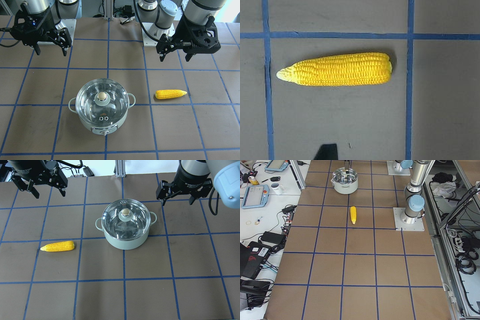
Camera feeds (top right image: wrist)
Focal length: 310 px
Prompt: How far from the tips of my gripper is the corn at [336, 70]?
Response: Approximately 34.2 centimetres

